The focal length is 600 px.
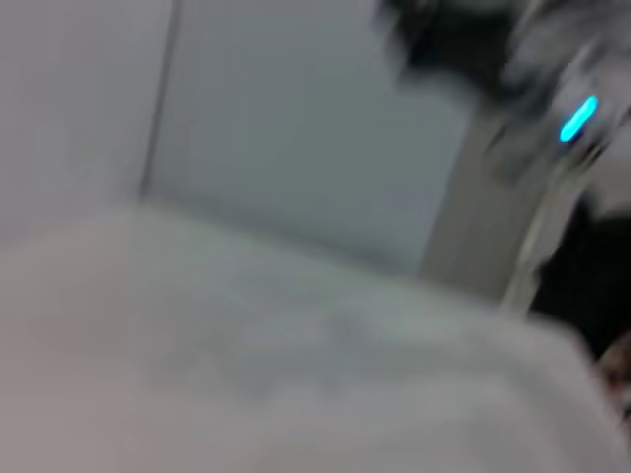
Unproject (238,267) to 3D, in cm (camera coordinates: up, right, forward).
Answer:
(-3.7, -9.1, 77.2)

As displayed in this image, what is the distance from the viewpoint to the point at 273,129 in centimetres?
77.8

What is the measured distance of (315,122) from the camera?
30.32 inches

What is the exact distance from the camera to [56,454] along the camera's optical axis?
367 mm

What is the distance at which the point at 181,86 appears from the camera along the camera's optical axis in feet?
2.560

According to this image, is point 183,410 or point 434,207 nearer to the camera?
point 183,410

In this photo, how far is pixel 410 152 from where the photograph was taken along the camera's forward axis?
2.519ft

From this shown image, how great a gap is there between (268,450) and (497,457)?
0.621ft

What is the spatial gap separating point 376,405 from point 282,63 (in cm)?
44.7

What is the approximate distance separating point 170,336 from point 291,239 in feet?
0.945

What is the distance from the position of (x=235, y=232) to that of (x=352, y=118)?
216mm

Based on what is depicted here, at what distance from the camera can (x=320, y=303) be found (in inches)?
28.42

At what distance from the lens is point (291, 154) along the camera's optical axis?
2.563ft

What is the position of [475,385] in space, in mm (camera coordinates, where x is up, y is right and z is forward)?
(-145, 165, 596)

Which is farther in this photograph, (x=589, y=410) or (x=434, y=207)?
(x=434, y=207)

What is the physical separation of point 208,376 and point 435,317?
0.360 m

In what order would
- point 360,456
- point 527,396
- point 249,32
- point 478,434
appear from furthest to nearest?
point 249,32 > point 527,396 > point 478,434 > point 360,456

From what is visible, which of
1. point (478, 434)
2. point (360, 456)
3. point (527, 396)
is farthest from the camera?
point (527, 396)

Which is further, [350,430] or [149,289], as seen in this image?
[149,289]

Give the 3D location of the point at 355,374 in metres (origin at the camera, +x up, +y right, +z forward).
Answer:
(-0.127, 0.044, 0.562)

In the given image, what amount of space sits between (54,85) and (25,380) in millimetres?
287

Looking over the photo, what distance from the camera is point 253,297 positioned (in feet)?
2.252

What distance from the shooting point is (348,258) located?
79.8 centimetres
